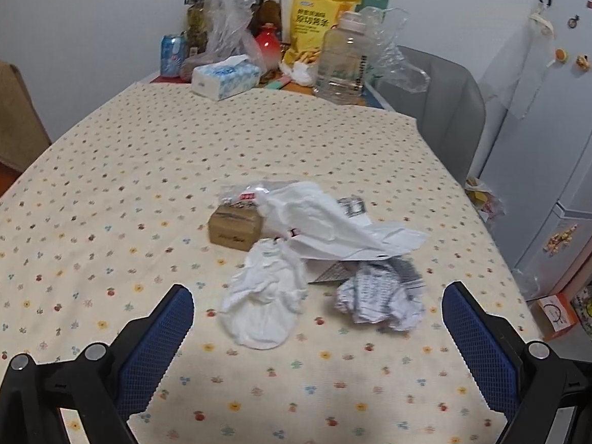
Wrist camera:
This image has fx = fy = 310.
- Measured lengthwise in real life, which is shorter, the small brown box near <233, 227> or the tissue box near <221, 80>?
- the small brown box
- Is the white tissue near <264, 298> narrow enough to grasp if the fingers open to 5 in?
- yes
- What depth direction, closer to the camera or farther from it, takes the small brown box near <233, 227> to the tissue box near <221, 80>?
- farther
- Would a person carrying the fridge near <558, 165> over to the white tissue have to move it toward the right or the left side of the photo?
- left
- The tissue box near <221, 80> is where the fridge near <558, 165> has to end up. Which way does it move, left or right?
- left
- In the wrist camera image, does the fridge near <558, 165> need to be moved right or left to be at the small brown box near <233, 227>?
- left
